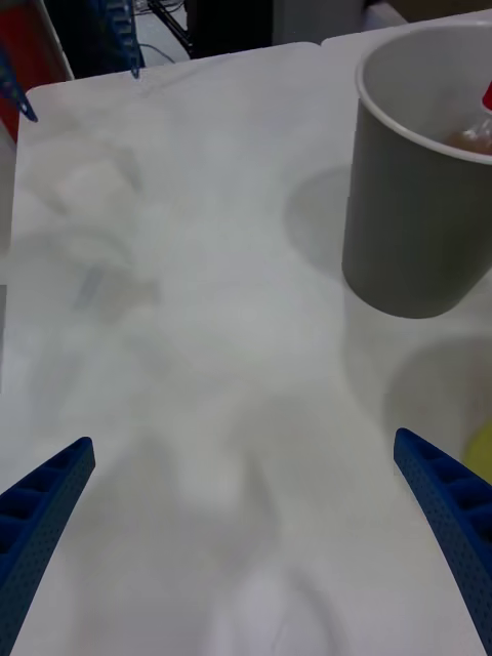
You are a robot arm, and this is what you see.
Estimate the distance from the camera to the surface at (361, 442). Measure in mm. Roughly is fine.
393 mm.
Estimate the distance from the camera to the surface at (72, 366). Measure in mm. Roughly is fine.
448 mm.
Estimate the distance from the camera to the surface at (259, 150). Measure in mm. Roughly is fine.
640 mm.
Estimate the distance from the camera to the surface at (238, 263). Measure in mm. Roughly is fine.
519 mm.
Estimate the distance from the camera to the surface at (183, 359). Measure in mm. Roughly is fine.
450 mm.
